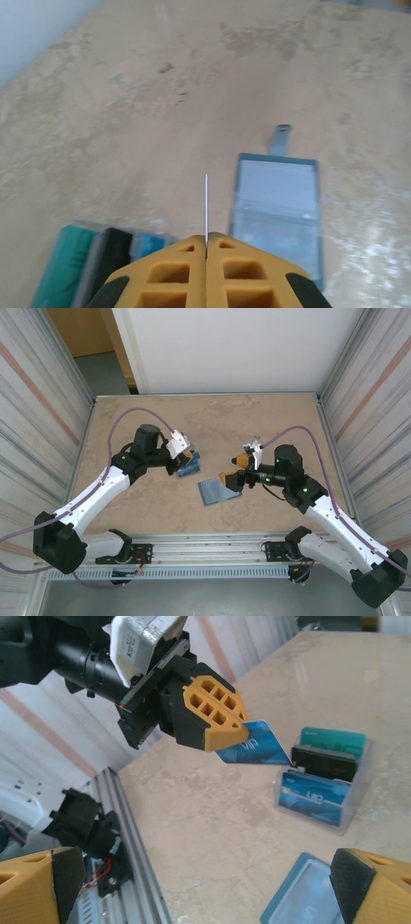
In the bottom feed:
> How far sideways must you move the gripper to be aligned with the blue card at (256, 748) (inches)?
Right: 1.7 in
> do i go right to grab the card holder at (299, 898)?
Yes
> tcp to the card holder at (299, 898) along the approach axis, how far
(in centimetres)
About 13.1 cm
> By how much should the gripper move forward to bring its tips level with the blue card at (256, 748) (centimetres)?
About 14.0 cm
